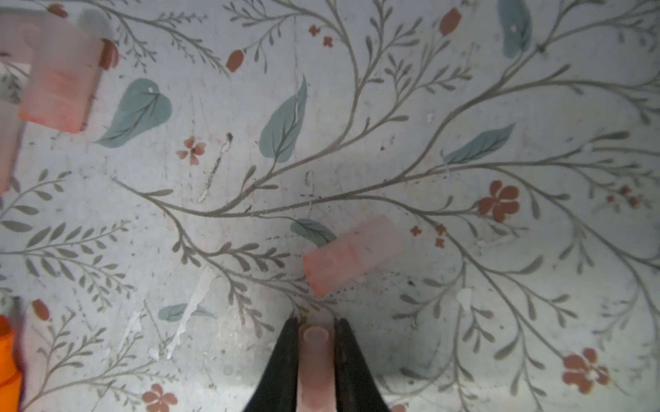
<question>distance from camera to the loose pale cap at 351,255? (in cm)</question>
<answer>Looks like 8.9 centimetres.</answer>
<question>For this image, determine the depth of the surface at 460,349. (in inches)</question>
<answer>Roughly 3.8 inches from the viewpoint.</answer>
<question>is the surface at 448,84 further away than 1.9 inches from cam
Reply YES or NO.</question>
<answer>YES</answer>
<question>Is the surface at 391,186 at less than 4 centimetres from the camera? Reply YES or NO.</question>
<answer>NO</answer>
